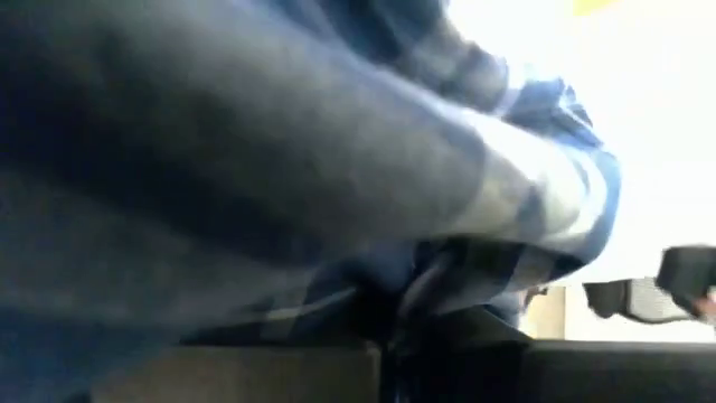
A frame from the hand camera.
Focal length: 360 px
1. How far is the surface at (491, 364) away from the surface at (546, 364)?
approximately 0.009 metres
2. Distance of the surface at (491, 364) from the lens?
approximately 0.043 metres
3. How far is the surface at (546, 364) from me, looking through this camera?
approximately 0.036 metres
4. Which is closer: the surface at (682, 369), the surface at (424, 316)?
the surface at (682, 369)
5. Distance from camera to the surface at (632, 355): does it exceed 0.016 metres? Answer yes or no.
yes
